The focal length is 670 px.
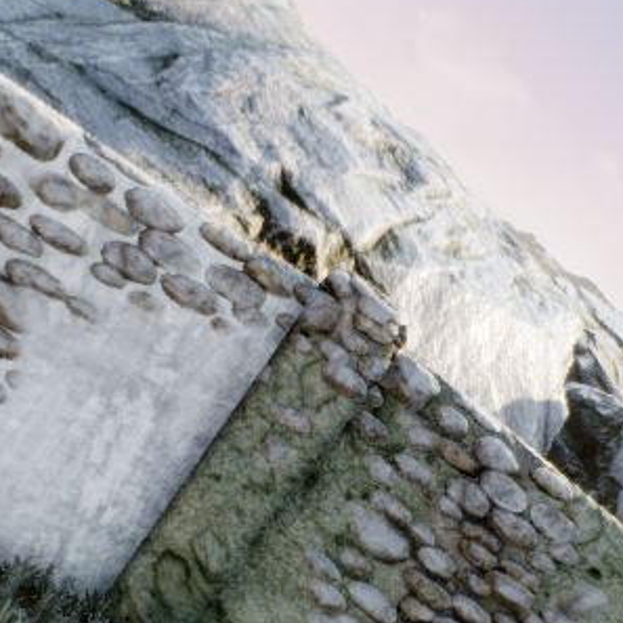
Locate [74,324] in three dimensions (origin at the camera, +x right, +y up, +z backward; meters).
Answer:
(-1.52, -0.13, -4.70)

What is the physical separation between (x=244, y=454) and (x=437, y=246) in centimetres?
359

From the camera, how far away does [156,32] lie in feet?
26.0

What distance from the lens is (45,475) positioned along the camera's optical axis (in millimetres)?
4845

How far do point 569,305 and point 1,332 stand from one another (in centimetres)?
740

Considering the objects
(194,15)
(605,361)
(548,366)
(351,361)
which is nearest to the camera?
(351,361)

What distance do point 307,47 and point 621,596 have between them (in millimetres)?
10069

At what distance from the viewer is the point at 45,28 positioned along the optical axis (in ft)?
23.1

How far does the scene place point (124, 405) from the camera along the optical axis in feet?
15.7

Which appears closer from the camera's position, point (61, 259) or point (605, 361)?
point (61, 259)

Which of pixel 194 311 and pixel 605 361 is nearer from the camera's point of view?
pixel 194 311

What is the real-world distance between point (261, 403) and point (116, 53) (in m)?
3.90

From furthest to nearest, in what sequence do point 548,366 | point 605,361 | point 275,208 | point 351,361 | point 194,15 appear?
point 605,361 > point 194,15 > point 548,366 > point 275,208 > point 351,361

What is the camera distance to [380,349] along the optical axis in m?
4.53

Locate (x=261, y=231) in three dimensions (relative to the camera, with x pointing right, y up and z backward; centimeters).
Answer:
(-37, 59, -576)

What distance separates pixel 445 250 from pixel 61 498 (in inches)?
181

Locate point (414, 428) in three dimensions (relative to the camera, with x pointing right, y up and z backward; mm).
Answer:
(725, -828, -4575)

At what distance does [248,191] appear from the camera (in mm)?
5892

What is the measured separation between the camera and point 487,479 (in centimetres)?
452

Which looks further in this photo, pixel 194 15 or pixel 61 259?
pixel 194 15

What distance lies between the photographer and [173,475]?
489 centimetres

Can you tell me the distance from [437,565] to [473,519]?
435mm

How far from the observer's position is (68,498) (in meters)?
4.88
